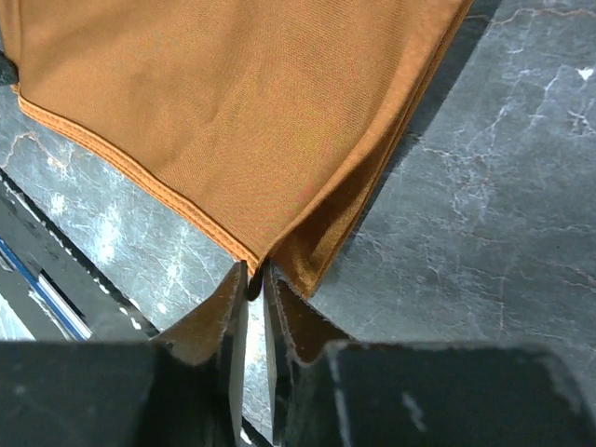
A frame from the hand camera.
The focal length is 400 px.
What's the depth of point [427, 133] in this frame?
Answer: About 12.7 cm from the camera.
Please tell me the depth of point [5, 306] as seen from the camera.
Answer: 33.5 cm or so.
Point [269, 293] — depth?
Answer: Its depth is about 11.3 cm.
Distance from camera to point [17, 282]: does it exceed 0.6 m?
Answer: Nope.
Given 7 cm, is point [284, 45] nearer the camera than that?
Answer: Nope.
